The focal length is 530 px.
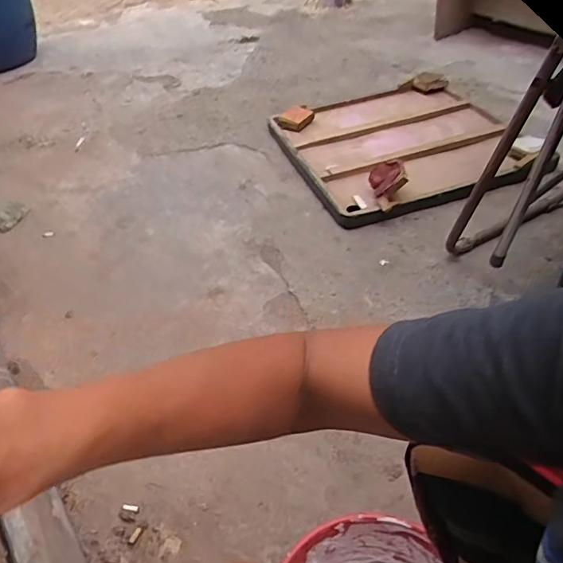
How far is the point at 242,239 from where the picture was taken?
1.28m

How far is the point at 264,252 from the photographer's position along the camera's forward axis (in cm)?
124.2

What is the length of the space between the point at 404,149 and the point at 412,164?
7.2cm

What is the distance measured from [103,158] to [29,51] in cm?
119.1

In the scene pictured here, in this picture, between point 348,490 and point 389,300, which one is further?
point 389,300

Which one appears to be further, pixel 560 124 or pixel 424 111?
pixel 424 111

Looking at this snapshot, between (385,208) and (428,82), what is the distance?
33.56 inches

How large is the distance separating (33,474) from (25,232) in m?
1.33

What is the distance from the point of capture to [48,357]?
102.6 cm

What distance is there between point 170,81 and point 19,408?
208.3 centimetres

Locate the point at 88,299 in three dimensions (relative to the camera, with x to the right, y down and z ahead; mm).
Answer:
(-428, 39, 1169)

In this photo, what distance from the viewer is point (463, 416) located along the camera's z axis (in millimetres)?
286

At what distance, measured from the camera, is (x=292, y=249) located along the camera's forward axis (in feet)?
4.08

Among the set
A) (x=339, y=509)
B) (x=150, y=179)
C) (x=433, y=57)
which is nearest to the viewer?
(x=339, y=509)

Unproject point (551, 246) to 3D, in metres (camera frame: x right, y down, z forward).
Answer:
(0.626, -0.081, 1.218)

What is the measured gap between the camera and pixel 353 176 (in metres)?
1.41

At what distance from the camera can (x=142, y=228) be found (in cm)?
135.9

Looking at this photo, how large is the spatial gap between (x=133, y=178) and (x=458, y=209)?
0.92 metres

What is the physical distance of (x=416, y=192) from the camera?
1333mm

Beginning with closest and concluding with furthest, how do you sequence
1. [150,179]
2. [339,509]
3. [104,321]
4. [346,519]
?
[346,519] < [339,509] < [104,321] < [150,179]

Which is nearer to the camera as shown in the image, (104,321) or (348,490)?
(348,490)

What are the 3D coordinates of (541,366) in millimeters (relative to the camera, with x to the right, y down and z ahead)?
(130, 43, 264)

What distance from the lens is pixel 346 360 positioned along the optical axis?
33.6 cm
